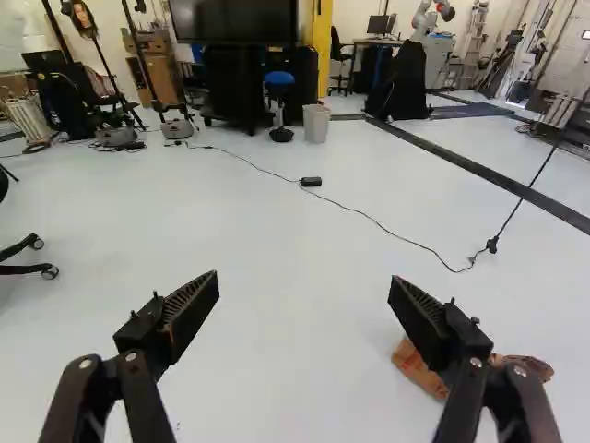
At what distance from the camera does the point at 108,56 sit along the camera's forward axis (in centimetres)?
353.7

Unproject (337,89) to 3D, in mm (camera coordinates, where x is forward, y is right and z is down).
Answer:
(5573, 895, -3547)

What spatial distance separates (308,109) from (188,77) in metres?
2.883

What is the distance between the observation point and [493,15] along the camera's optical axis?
5.363 meters

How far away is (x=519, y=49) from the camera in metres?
5.099

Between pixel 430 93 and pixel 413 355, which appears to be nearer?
pixel 413 355

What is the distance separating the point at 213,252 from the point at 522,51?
8276mm

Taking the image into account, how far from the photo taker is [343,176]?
2.115 meters

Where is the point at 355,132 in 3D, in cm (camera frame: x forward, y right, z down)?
(318.2, 76.2, -141.0)

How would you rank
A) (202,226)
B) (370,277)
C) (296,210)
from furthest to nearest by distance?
(296,210)
(202,226)
(370,277)

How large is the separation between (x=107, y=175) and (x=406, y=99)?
417.2 centimetres

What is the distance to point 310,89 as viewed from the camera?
3023mm

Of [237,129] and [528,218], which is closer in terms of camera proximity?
[528,218]

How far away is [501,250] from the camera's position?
1417mm

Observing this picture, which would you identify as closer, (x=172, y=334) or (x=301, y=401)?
(x=172, y=334)

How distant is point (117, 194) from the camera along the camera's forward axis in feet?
5.864

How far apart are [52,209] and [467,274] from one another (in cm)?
289.4

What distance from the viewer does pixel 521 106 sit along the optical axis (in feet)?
16.785

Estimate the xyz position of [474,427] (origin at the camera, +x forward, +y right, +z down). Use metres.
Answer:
(0.078, 0.064, 0.073)

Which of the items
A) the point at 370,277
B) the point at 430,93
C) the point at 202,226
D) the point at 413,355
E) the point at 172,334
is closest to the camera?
the point at 172,334

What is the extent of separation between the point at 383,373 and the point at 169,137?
323.2 cm

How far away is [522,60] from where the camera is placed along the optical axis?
508.1 centimetres

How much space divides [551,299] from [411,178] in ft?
4.485
